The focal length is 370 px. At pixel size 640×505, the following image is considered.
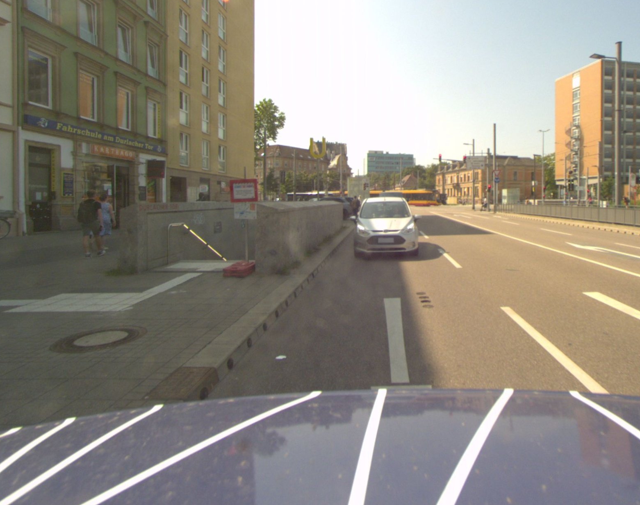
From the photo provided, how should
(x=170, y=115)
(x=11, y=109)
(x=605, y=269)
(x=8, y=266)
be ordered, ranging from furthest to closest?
(x=170, y=115) > (x=11, y=109) > (x=8, y=266) > (x=605, y=269)

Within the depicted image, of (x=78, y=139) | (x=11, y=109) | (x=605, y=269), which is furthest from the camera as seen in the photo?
(x=78, y=139)

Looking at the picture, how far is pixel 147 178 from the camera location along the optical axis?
2195 centimetres

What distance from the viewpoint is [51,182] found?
55.3 ft

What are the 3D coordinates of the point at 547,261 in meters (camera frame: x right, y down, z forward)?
(5.52, 0.25, 8.32)

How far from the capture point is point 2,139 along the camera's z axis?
48.0ft

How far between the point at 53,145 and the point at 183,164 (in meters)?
9.68

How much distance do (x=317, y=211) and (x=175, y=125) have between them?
56.6 ft

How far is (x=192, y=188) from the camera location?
27197 mm

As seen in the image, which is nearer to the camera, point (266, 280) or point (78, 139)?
point (266, 280)

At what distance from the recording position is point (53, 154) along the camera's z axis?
16.7 meters

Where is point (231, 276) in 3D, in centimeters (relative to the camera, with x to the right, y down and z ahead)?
(-148, 39, 713)

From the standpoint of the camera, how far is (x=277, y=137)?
55.4m

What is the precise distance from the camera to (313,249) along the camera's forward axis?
10.8 metres

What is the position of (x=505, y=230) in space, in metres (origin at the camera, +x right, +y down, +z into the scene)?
(8.58, -0.95, 16.01)

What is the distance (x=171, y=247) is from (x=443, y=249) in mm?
7416

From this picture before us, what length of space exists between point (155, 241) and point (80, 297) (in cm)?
176

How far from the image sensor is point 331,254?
1067 centimetres

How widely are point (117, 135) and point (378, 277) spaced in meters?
17.4

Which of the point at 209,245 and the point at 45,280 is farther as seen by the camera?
the point at 209,245

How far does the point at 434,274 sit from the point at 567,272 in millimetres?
2710

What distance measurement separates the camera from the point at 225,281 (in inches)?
278

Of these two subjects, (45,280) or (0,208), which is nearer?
(45,280)
